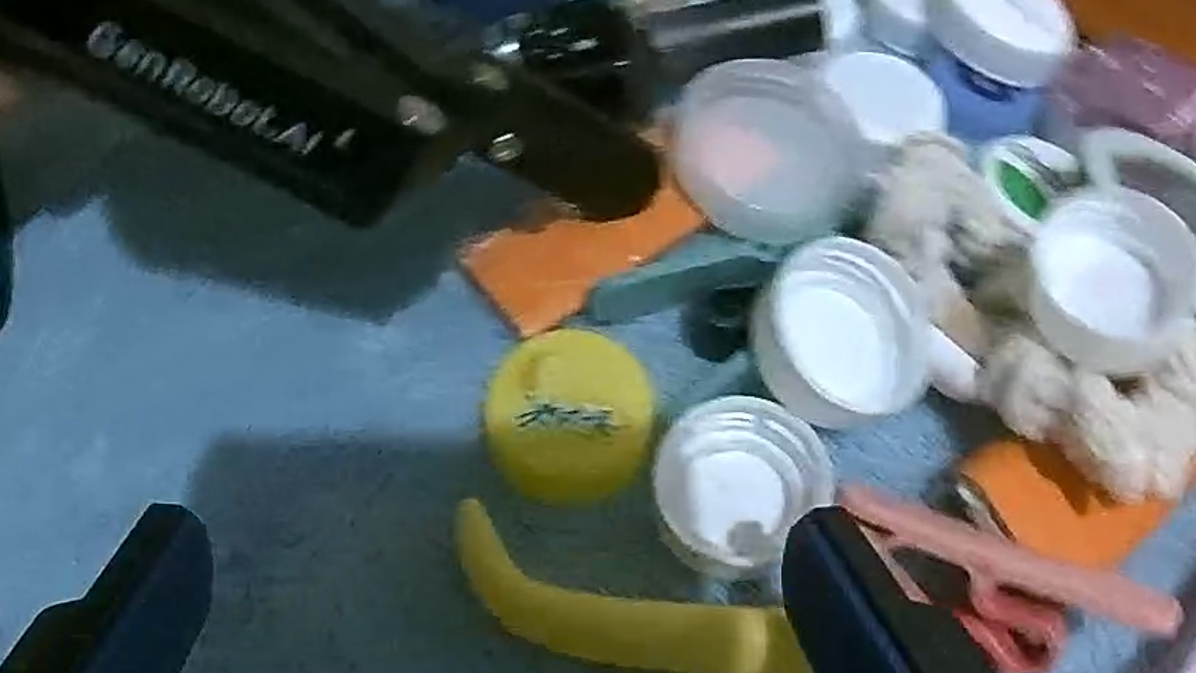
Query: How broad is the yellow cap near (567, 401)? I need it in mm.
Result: 28 mm
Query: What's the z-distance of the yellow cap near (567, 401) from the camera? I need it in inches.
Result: 5.7 in
